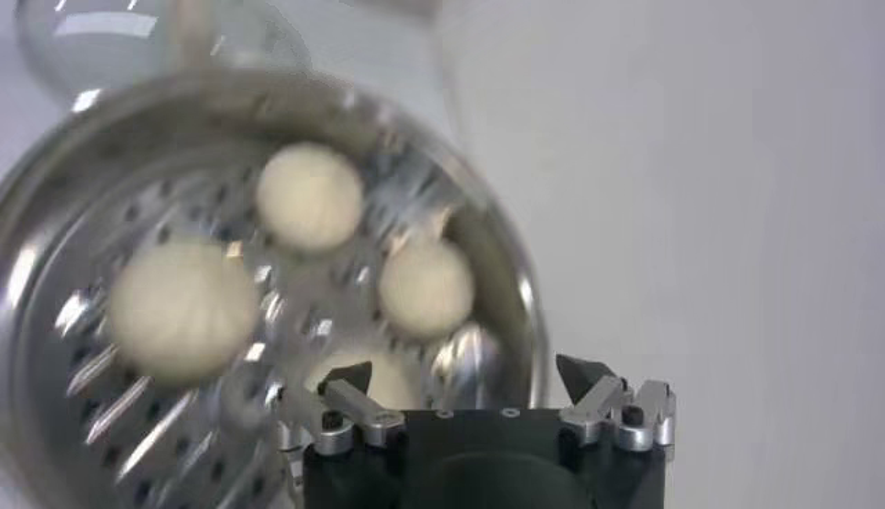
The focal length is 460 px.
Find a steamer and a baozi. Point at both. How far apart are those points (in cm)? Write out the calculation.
Steamer: at (83, 417), depth ≈ 22.1 cm
Baozi: at (184, 307), depth ≈ 22.8 cm
Offset in the image plane ≈ 7.0 cm
Depth offset = 22.8 − 22.1 = 0.7 cm
Distance = √(offset in the image plane² + depth offset²) = √(7.0² + 0.7²) = 7.0 cm
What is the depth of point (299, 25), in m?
0.628
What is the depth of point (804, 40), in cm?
37.7
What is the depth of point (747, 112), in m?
0.408
